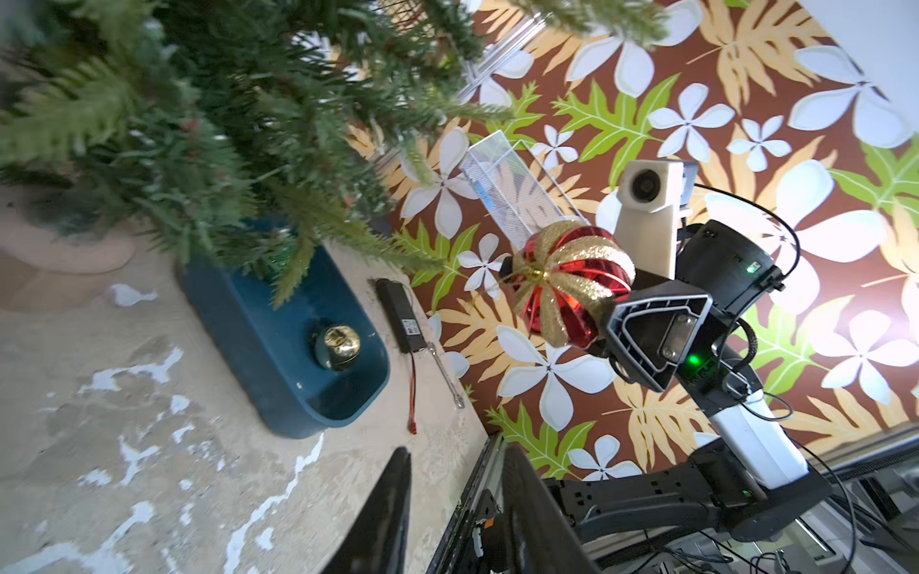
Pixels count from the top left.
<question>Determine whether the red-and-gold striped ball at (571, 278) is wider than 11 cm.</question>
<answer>No.</answer>
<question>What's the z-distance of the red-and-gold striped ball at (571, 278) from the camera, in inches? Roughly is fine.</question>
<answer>About 7 in.</answer>
